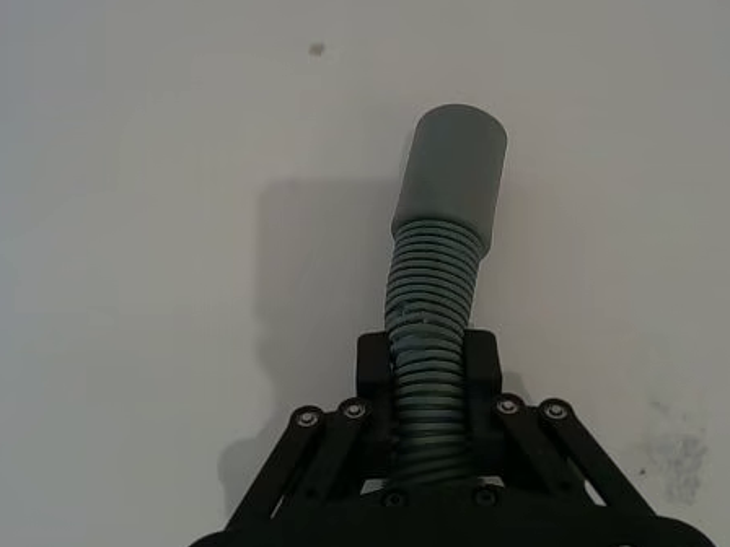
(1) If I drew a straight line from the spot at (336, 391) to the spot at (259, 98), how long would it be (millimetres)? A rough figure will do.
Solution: 100 millimetres
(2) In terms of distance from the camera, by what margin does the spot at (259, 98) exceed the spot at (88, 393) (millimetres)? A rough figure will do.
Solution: 37 millimetres
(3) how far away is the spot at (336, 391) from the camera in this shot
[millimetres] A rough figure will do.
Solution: 162 millimetres
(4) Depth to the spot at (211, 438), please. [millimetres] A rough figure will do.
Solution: 161 millimetres
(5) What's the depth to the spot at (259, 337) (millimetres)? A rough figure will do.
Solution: 169 millimetres
